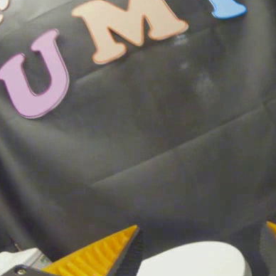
Find the real distance, not the image one, between point (177, 162) and point (79, 162). Answer in mm.
Answer: Approximately 331 mm.
Checking: how far is point (208, 66) from my camera right now in mm?
Answer: Around 737 mm.
Camera distance of point (160, 86) in mm?
Answer: Looks like 751 mm.
Please tell me the depth of point (79, 162) as seen from the camera. Answer in mm.
Answer: 780 mm or so.
What's the z-distance of point (82, 161) from the camera in mm?
Answer: Point (82, 161) sits about 778 mm away.
Kindly provide the distance between point (82, 161) and point (208, 66). Answer in mm.
Answer: The distance is about 564 mm.
How far does point (177, 162) lie from the point of view of this shot in mm?
Answer: The camera is 732 mm from point (177, 162).
